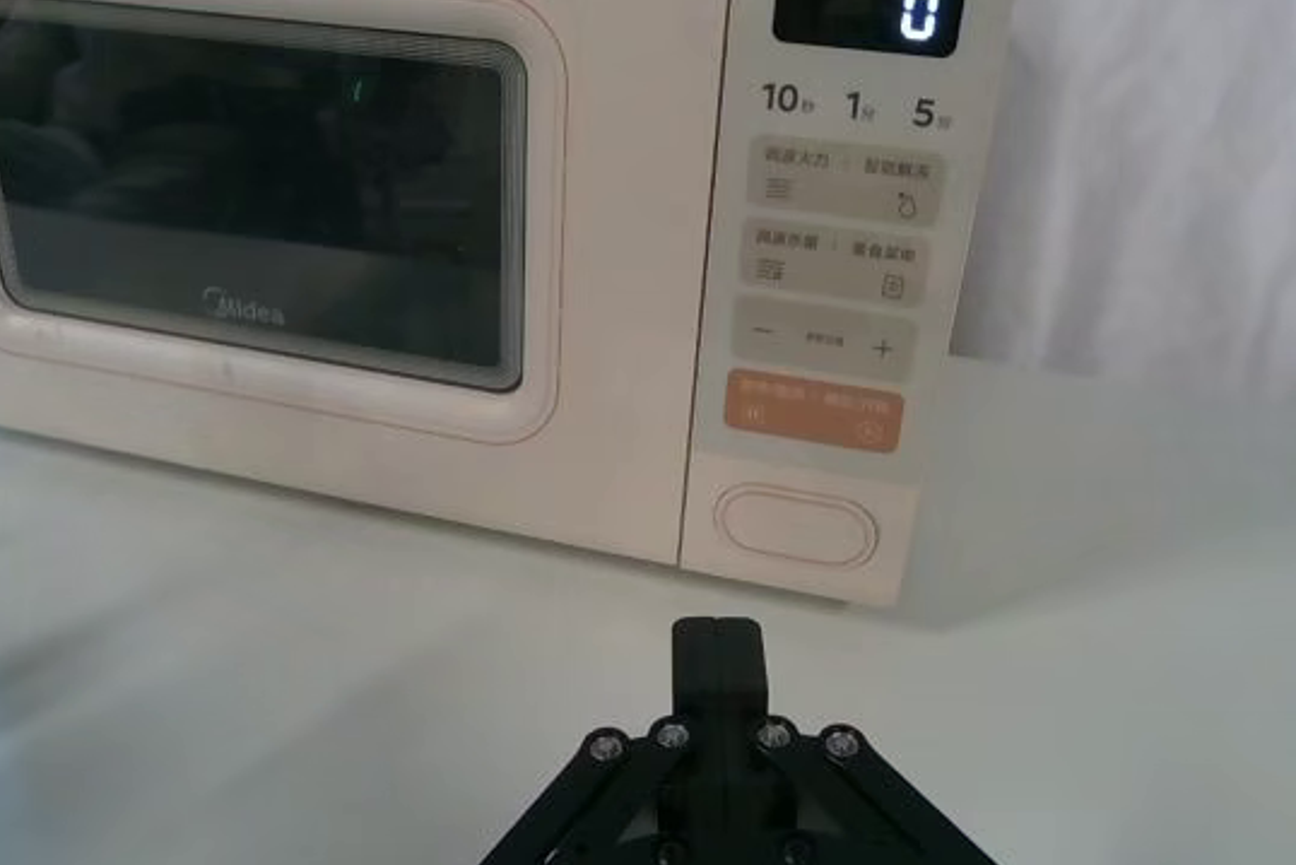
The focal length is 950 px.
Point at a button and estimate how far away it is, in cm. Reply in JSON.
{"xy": [800, 333], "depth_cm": 30.8}
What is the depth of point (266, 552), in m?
0.36
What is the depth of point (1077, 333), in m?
0.65
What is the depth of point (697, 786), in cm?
13.5
